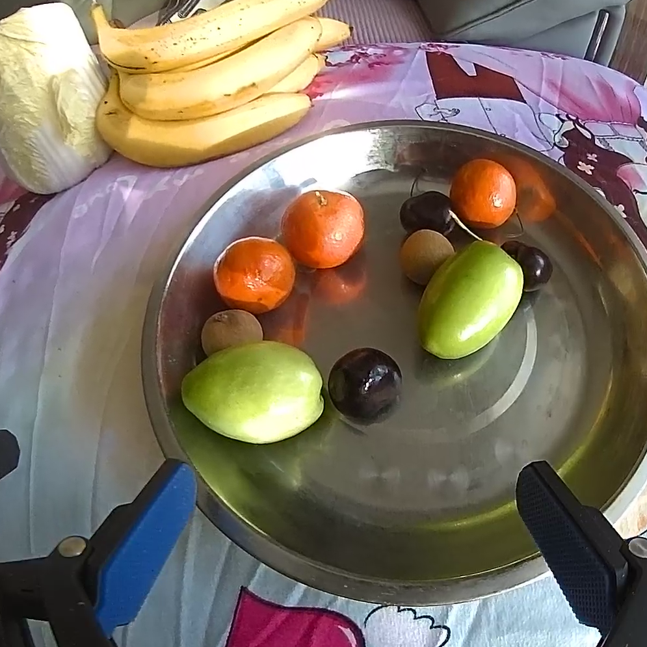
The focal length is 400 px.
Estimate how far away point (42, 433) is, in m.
0.165
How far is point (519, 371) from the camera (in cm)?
16.7
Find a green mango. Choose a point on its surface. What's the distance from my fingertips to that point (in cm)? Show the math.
Where the fingertips would meet: at (356, 456), depth ≈ 12.9 cm
Green mango: at (469, 300), depth ≈ 14.8 cm
Forward = object depth − fingertip depth = 14.8 − 12.9 = 1.9 cm
Right of the fingertips ≈ 4.4 cm
Down from the fingertips ≈ -5.4 cm
Straight-line distance = √(forward² + right² + down²) = √(1.9² + 4.4² + (-5.4)²) = 7.2 cm
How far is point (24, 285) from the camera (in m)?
0.216
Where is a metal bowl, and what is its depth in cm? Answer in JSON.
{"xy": [401, 508], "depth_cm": 14.5}
